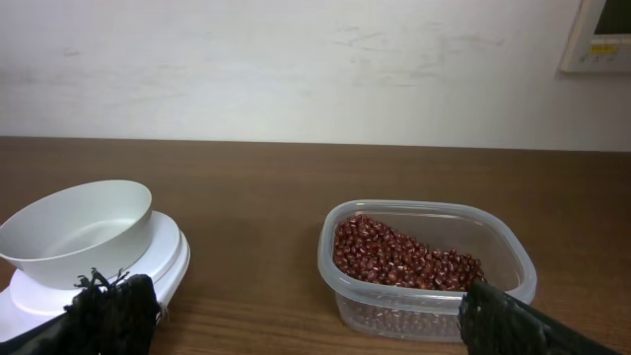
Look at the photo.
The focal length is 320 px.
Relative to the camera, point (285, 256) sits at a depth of 36 centimetres.
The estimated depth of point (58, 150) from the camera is 64 centimetres.
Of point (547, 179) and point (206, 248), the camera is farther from point (547, 179).
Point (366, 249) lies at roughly 28 centimetres from the camera.
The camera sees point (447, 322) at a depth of 24 centimetres.
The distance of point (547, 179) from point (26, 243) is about 66 centimetres.
